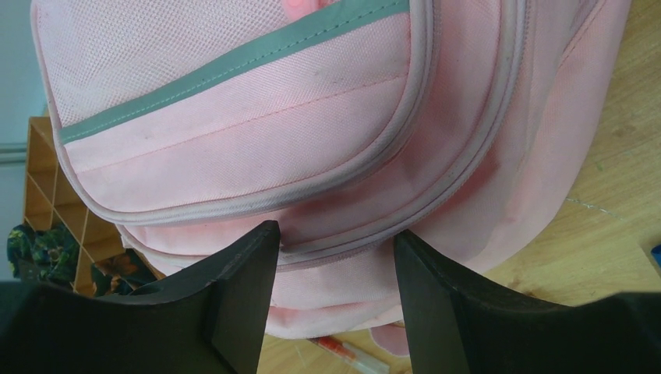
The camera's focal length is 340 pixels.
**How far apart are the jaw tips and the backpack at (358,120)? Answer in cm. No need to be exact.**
Approx. 5 cm.

